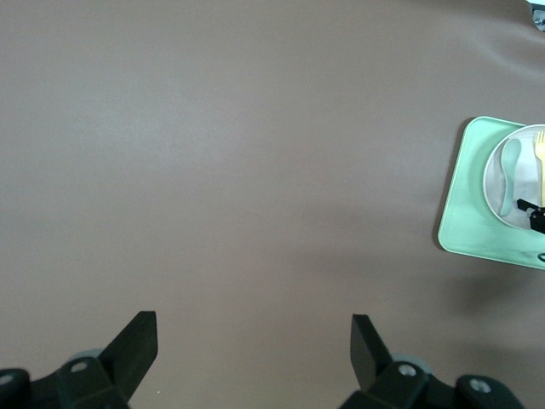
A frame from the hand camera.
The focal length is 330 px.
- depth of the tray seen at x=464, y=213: 0.644 m
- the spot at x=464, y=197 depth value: 0.640 m
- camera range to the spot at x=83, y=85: 0.592 m
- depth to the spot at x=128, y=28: 0.583 m
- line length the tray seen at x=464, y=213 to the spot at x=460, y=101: 0.215 m
